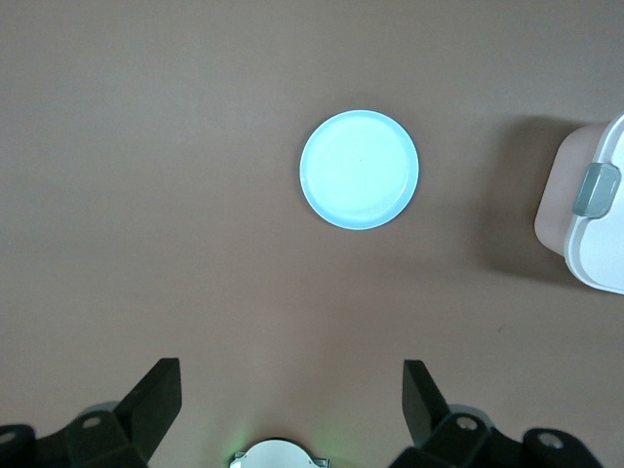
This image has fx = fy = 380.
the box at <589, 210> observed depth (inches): 17.9
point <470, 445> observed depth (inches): 3.7
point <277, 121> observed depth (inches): 23.5
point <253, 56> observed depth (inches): 22.7
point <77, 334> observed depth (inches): 27.5
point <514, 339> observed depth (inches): 26.1
